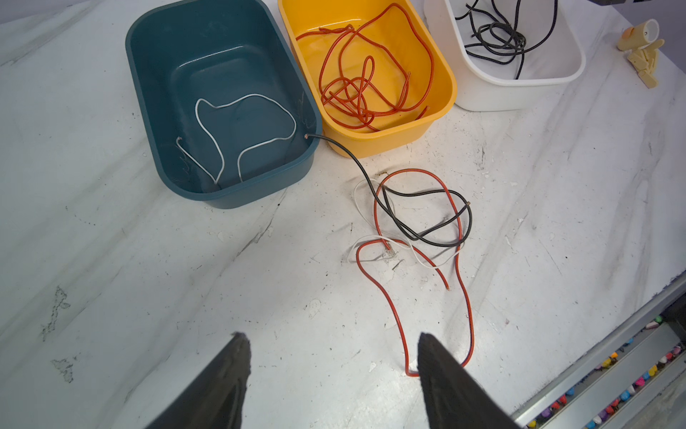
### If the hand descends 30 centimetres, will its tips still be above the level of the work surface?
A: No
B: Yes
A

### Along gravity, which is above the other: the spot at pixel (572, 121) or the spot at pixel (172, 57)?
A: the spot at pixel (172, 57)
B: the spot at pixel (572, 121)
A

